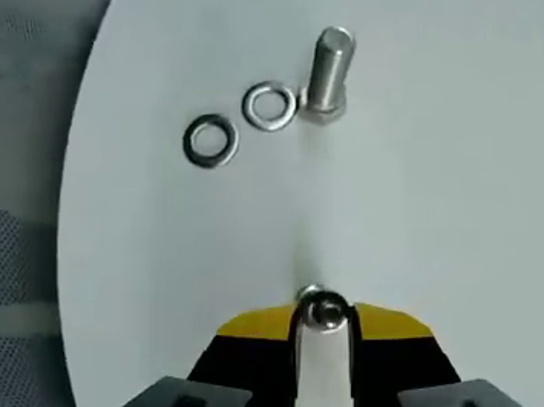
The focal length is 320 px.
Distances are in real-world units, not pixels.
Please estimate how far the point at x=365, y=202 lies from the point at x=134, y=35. 21.9 cm
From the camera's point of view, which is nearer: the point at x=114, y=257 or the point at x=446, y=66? The point at x=114, y=257
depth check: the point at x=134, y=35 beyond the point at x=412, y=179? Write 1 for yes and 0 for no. 1
